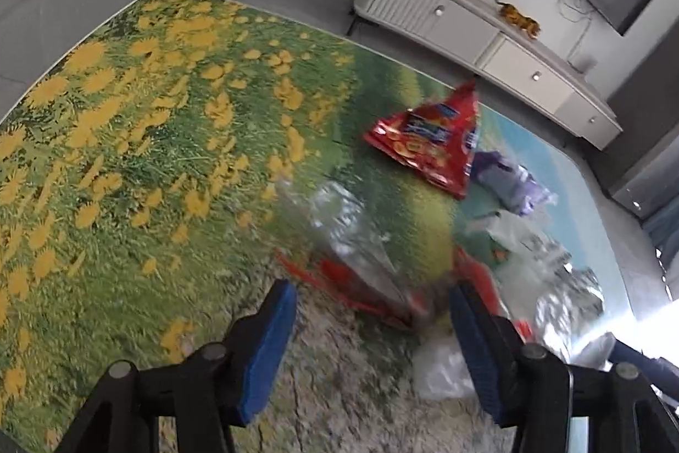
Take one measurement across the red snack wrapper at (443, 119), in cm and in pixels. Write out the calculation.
Real span ≈ 7.0 cm
Opposite edges: (413, 168), (467, 83)
Span in the image = √((467 − 413)² + (168 − 83)²) = 101 px
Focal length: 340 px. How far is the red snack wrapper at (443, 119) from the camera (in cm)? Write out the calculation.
Distance from the camera = focal length × real span ÷ span in the image = 340 × 7.0 ÷ 101 = 23.6 cm
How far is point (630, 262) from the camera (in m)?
1.51
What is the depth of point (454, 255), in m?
0.21
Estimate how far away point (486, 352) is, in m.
0.08
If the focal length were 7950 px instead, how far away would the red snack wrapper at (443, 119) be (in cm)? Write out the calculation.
Distance from the camera = focal length × real span ÷ span in the image = 7950 × 7.0 ÷ 101 = 551.0 cm
